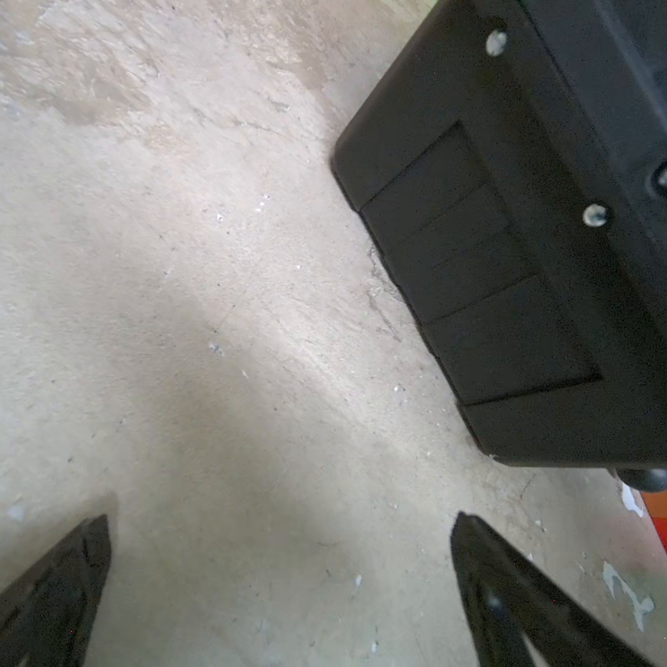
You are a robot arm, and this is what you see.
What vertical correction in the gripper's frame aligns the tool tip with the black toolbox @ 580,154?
Up: 0.081 m
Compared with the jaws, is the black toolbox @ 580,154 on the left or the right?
Right
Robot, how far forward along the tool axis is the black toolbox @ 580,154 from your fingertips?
0.062 m
